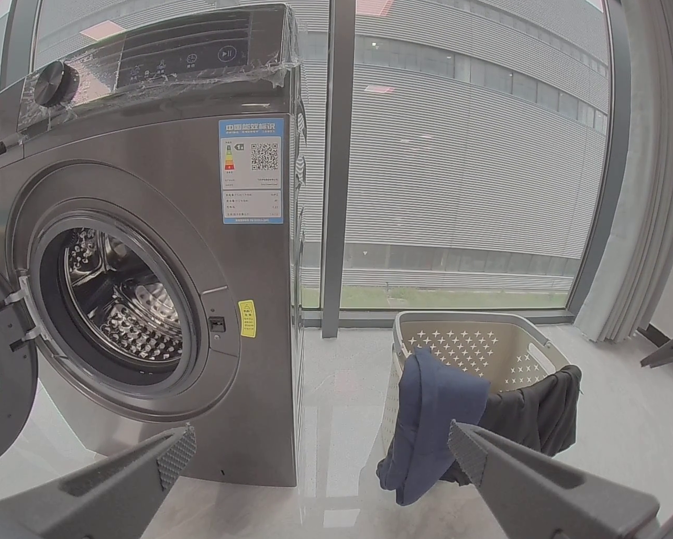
Using depth, how far is point 332,461 from point 227,170 (centimeters)? Number only. Answer: 68.1
What's the camera's distance to point 477,165 (centimeters)? Number only. Answer: 106.5
which is deeper point 227,170 or point 537,145 Answer: point 537,145
Estimate the distance that separates point 238,246 and point 537,145. (Unit: centimeters) Number only. Answer: 139.3
